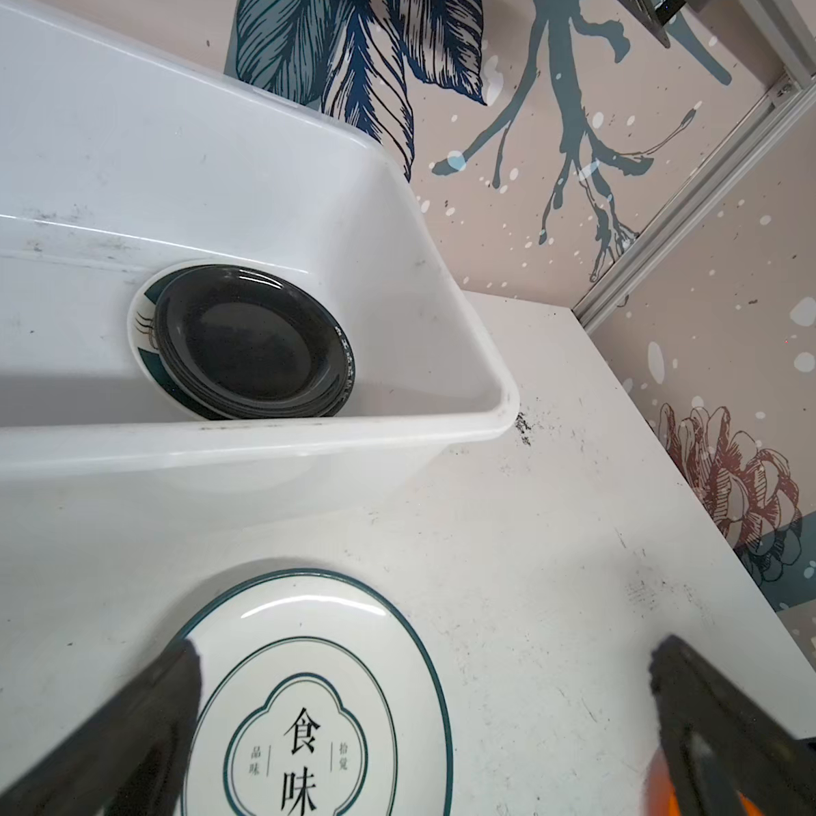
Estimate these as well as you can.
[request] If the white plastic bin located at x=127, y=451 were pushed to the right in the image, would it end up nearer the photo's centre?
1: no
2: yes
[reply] 2
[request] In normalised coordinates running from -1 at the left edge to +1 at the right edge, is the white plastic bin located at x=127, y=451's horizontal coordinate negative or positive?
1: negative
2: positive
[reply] 1
